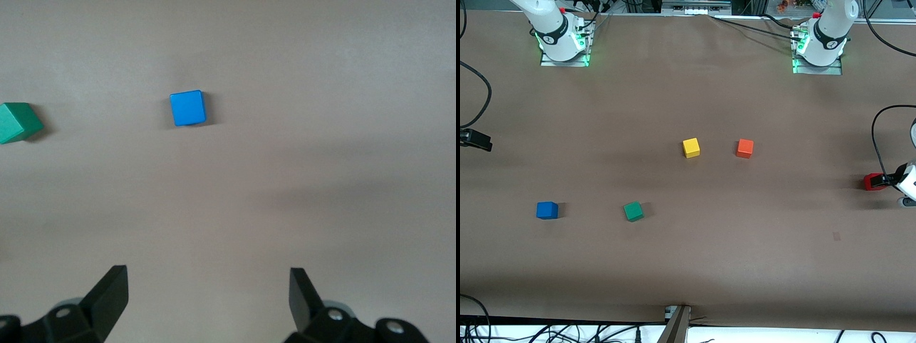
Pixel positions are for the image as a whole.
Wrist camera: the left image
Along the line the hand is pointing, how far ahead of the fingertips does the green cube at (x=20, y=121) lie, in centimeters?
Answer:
28.1
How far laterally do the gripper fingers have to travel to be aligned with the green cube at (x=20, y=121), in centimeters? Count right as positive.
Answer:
-31.5
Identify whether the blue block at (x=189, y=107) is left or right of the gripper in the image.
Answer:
left
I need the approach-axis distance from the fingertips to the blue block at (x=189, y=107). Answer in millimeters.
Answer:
282
